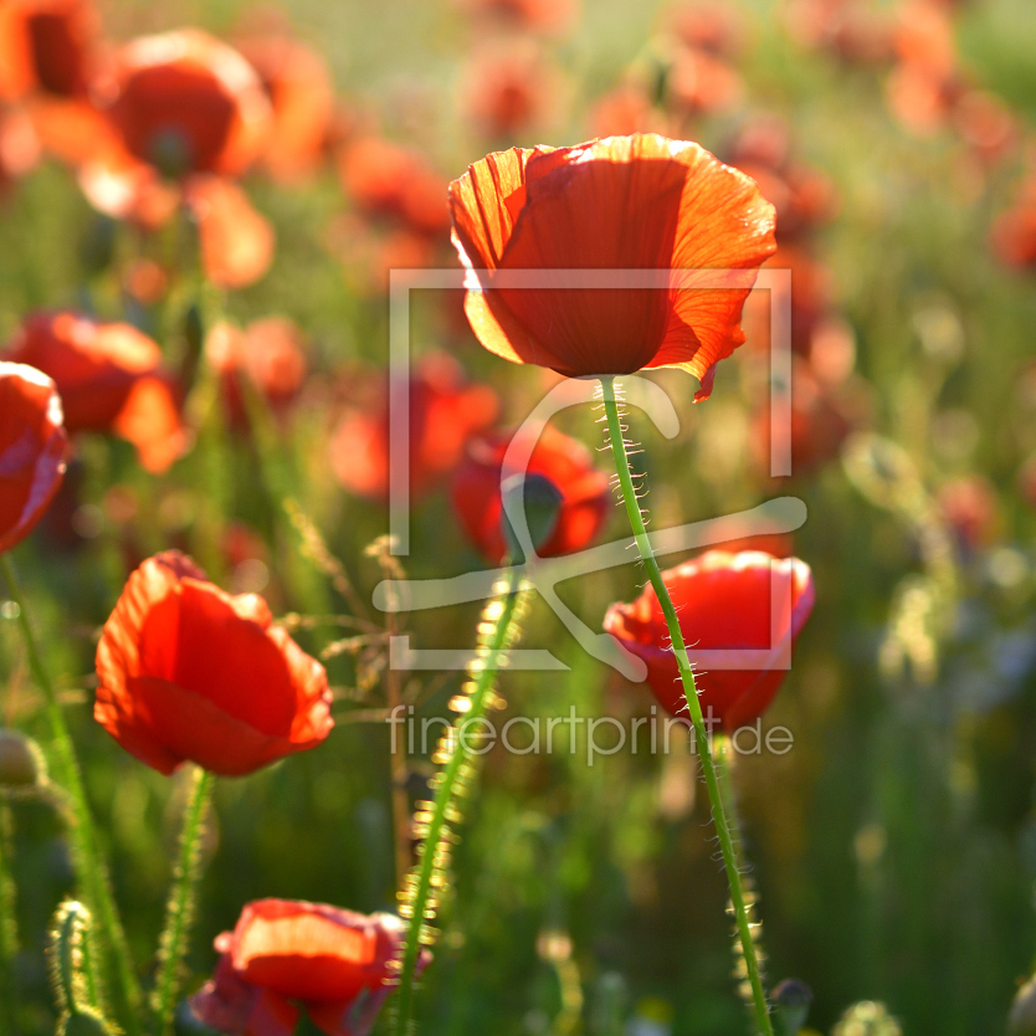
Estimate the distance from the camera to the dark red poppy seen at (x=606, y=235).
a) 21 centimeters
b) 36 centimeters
b)
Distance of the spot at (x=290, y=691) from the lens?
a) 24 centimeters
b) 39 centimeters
b)
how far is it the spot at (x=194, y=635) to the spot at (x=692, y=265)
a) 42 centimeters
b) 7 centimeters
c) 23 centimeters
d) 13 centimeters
d)
